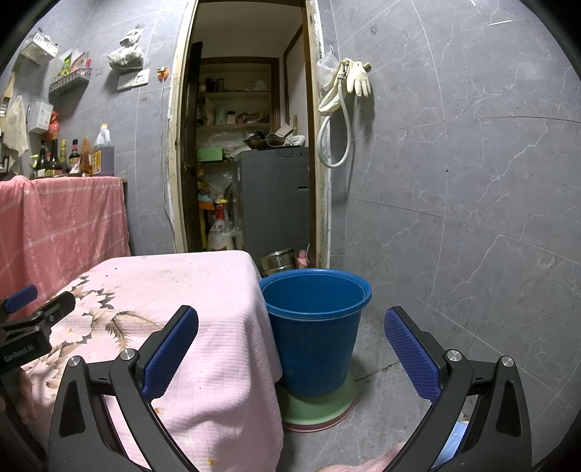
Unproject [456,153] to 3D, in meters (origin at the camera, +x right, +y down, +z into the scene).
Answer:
(0.476, -0.250, 0.457)

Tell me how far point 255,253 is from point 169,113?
39.17 inches

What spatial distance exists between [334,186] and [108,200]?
3.324 ft

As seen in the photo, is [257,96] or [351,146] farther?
[257,96]

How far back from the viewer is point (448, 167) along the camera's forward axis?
498 mm

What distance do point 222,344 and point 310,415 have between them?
0.439 m

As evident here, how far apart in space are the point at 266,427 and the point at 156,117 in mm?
1139

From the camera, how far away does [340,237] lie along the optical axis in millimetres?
1158

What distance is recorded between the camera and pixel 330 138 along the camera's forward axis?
100.7cm

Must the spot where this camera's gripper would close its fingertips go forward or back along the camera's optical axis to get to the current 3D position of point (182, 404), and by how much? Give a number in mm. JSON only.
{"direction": "forward", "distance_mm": 45}

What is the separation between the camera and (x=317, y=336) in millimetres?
400

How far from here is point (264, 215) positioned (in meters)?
1.404

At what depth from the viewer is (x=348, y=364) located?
1.609 ft

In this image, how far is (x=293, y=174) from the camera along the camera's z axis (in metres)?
1.404

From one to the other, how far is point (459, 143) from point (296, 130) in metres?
1.536

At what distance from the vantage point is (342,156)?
40.42 inches

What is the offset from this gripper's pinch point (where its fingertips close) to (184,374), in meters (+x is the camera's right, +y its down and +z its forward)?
(-0.120, 0.116, 0.074)

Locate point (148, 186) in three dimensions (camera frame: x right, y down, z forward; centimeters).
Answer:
(-62.0, -24.7, 83.3)

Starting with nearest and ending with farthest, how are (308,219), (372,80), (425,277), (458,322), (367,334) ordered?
(458,322), (425,277), (372,80), (367,334), (308,219)

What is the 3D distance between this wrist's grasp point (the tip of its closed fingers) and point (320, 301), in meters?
0.522

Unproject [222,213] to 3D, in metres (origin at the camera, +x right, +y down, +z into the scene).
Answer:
(-0.569, -0.248, 1.873)

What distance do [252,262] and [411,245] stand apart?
551 millimetres

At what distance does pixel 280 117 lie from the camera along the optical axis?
2.022 m

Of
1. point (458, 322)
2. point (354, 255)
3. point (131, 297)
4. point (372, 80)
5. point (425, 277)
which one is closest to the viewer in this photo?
point (131, 297)

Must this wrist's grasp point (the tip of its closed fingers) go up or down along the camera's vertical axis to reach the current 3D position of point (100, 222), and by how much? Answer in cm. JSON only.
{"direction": "up", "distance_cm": 10.0}

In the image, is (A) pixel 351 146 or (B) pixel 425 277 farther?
(A) pixel 351 146

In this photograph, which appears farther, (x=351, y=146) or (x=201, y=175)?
(x=201, y=175)
